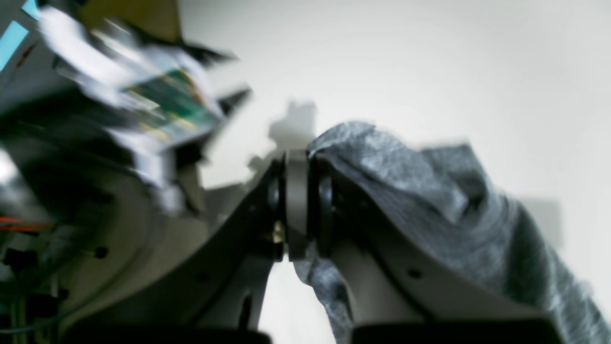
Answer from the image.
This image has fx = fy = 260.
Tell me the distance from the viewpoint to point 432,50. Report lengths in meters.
0.273 m

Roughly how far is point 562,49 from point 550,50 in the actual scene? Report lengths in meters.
0.008 m

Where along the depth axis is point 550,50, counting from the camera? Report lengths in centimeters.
22.4 cm

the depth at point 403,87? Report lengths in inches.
10.6 in

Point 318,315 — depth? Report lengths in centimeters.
20.3 cm

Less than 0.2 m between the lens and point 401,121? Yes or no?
no

